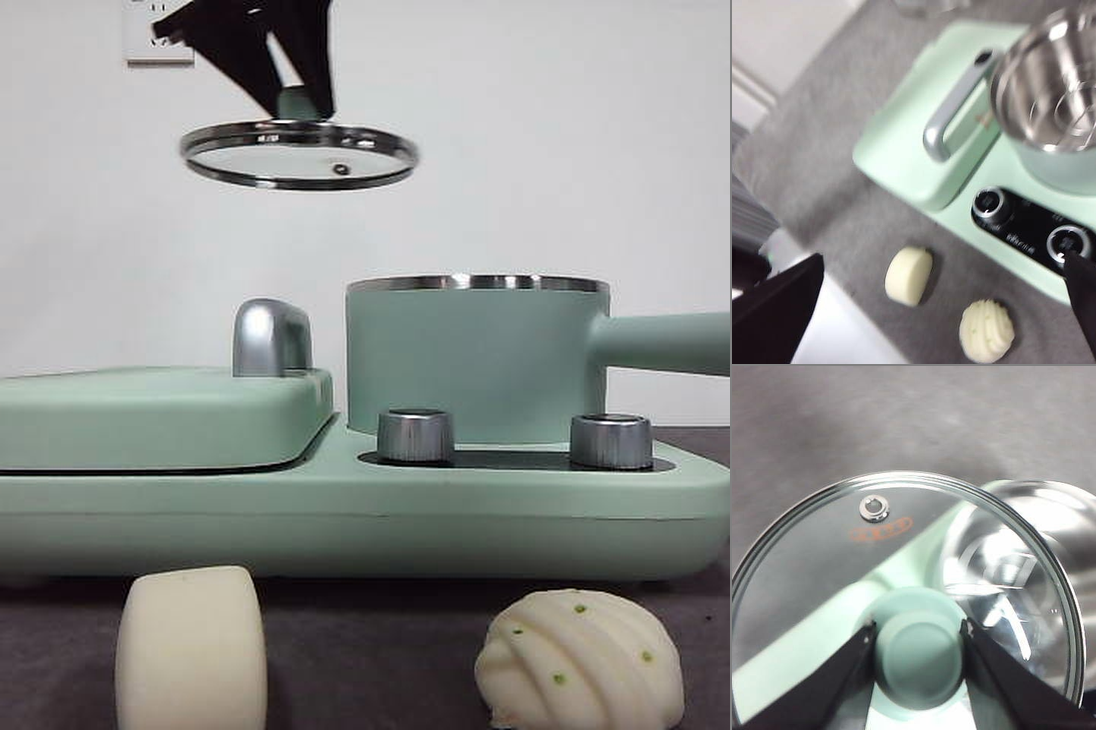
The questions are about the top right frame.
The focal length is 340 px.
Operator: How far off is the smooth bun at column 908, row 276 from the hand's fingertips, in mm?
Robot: About 274 millimeters straight-line.
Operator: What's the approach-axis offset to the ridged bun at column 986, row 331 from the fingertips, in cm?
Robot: 15.1 centimeters more.
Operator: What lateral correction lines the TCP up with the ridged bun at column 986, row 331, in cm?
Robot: About 4.1 centimeters right.
